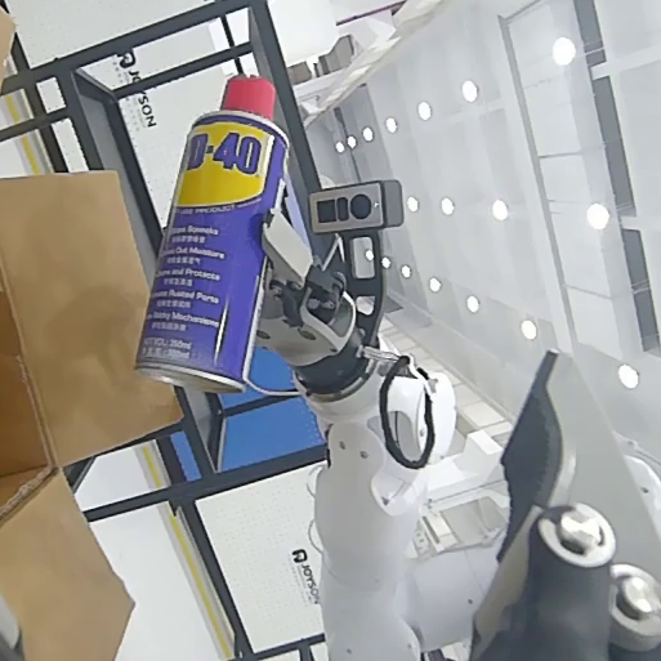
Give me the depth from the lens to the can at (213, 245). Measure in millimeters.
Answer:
345 mm
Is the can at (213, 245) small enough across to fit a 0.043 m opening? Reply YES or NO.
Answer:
NO
